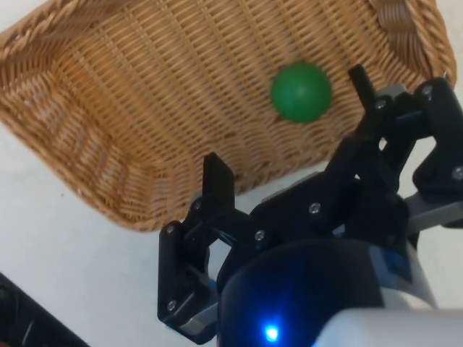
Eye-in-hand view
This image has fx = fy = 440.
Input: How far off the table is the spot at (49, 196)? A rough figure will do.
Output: Its height is 0 inches.
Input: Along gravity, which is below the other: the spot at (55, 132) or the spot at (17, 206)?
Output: It's the spot at (17, 206).
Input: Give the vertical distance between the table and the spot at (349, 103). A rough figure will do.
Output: Its height is 1 inch.
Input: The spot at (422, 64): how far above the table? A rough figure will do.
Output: It's 2 inches up.
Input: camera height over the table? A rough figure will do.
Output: The camera is at 13 inches.
